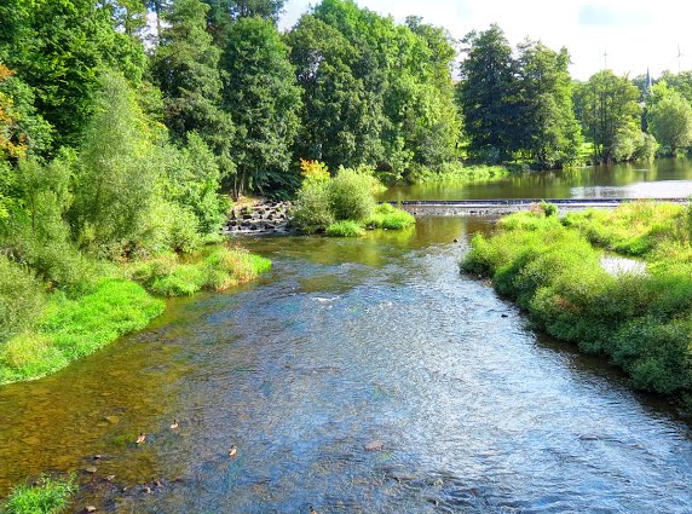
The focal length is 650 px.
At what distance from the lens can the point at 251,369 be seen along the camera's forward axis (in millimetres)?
20478

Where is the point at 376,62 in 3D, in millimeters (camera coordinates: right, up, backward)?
(3886, 22448, -77365)

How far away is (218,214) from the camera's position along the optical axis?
146 feet

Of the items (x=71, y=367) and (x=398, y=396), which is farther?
(x=71, y=367)

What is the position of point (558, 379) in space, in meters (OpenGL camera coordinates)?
(6.28, -3.60, -18.30)

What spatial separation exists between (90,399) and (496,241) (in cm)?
2263

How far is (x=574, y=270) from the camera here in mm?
24347

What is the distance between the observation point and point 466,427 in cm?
1548

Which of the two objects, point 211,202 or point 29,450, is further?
point 211,202

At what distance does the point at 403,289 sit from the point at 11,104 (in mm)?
18833

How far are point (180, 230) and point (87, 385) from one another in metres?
19.6

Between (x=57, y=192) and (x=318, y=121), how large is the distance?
46.7m

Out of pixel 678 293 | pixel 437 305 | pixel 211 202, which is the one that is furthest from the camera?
pixel 211 202

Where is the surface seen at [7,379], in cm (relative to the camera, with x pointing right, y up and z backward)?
(-976, -363, -1979)

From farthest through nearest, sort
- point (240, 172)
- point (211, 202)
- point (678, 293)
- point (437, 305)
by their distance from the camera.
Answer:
point (240, 172)
point (211, 202)
point (437, 305)
point (678, 293)

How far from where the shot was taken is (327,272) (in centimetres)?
3529

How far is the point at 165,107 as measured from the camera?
5340 centimetres

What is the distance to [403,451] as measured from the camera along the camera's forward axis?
14439mm

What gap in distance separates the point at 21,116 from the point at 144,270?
27.4ft

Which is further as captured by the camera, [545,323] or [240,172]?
[240,172]

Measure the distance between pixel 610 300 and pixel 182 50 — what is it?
43.3 m

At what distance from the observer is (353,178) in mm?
51370

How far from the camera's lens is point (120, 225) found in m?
31.5
